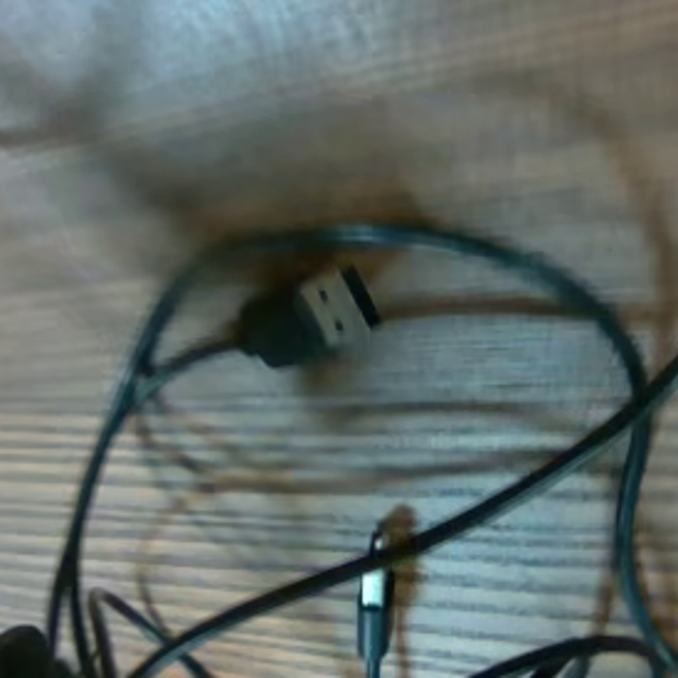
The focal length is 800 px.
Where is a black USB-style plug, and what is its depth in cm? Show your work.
Location: (311, 319)
Edge pixels: (293, 287), (320, 359)
Span in the image = sqrt((320 - 293)^2 + (359 - 287)^2) = 77 px
True span ≈ 1.5 cm
Depth = focal length * true span / span in the image = 800 * 1.5 / 77 = 15.6 cm
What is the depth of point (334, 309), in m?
0.148
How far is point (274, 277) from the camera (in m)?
0.156
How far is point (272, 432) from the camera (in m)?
0.179
